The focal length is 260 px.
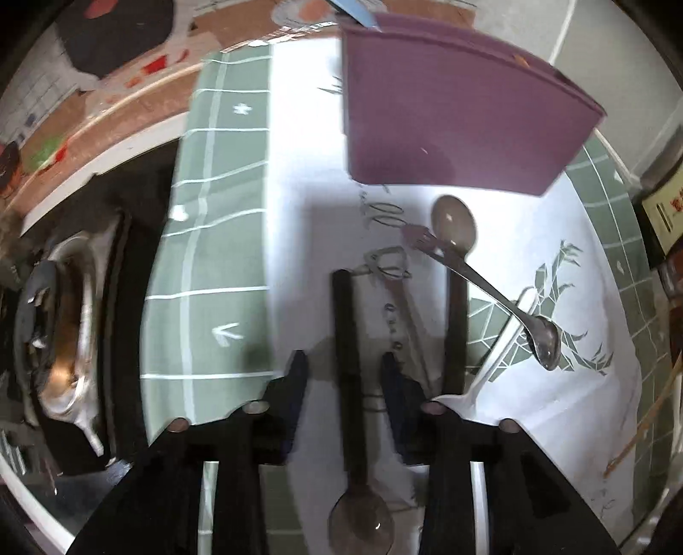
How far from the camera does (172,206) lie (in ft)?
0.523

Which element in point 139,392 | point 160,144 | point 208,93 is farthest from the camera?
point 160,144

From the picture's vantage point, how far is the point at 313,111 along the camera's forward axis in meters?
0.190

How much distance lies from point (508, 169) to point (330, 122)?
0.478 ft

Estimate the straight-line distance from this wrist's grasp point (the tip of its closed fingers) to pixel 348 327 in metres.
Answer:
0.016

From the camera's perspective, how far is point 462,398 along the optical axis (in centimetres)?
11.6

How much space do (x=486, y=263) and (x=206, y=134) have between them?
23.1cm

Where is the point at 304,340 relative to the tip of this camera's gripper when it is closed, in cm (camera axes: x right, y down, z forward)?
(-2.0, -0.8, 0.2)

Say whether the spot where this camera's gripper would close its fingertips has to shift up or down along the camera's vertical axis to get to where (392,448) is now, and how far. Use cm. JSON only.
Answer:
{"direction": "down", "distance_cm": 4.5}

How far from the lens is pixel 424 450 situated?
0.065 meters

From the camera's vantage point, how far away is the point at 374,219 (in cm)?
15.8

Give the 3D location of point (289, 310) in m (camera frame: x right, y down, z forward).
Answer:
(-0.028, 0.011, 0.137)

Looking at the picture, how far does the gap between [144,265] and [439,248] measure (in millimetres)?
195

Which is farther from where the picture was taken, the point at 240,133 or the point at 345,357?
the point at 240,133

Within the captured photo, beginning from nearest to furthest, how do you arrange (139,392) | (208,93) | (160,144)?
(139,392) → (208,93) → (160,144)

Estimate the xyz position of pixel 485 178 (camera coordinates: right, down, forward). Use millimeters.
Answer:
(104, -80, 158)

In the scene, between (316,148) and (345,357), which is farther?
(316,148)

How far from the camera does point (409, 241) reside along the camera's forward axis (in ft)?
0.500

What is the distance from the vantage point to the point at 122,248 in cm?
14.6

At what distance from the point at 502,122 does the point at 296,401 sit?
0.582 feet

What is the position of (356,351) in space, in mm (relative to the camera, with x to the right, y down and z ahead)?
(7, 31, 130)

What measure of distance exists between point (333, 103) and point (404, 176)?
0.110 meters

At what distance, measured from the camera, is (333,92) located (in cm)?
19.7

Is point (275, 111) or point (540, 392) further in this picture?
point (275, 111)

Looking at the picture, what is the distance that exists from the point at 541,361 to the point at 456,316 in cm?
7.0

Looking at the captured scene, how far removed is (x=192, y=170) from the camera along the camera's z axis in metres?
0.164

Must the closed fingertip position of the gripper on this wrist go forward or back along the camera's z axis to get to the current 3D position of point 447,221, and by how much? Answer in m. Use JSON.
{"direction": "forward", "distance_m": 0.027}
